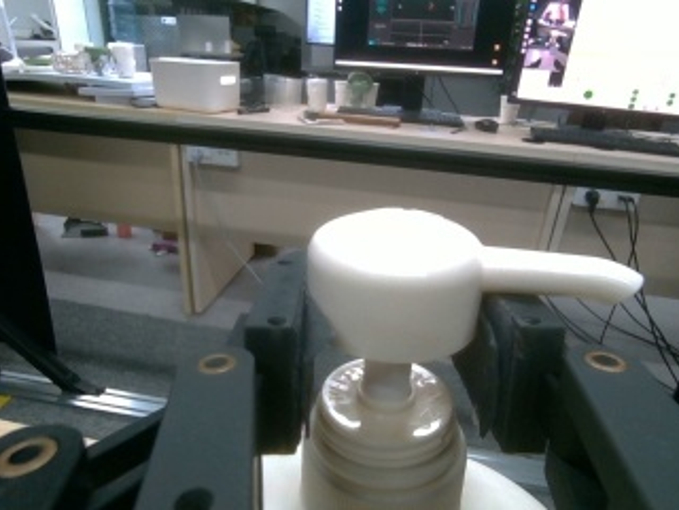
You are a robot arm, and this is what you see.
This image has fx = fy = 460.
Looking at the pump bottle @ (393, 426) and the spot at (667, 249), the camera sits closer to the pump bottle @ (393, 426).
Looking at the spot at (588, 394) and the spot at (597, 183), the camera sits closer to the spot at (588, 394).
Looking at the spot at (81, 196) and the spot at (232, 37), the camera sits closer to the spot at (81, 196).
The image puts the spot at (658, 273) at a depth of 1.3 metres.
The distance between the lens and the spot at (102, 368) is 1.4 metres.
